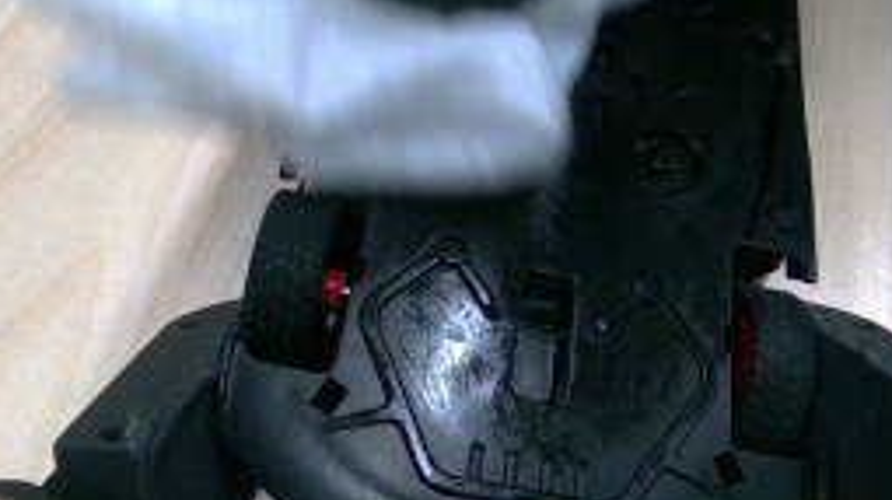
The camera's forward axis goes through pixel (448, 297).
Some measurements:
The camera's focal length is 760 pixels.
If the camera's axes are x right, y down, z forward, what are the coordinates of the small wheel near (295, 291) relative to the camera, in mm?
-16, -1, 79
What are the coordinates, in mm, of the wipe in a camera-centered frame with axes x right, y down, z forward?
-5, -21, 81
